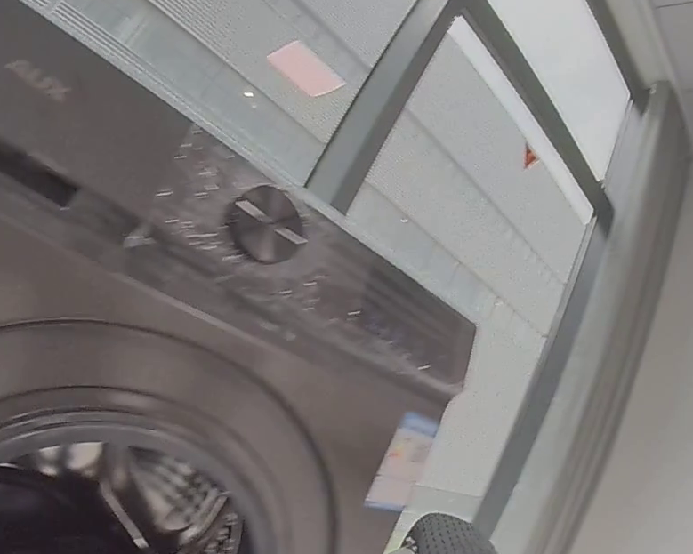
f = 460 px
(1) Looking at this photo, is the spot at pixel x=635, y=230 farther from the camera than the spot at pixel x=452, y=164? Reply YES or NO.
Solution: YES
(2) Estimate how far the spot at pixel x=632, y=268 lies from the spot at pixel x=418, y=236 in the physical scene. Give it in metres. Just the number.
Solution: 1.26
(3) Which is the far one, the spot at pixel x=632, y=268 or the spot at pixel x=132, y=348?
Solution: spot at pixel x=632, y=268
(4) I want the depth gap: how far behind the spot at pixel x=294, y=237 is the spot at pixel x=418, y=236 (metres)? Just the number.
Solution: 1.14
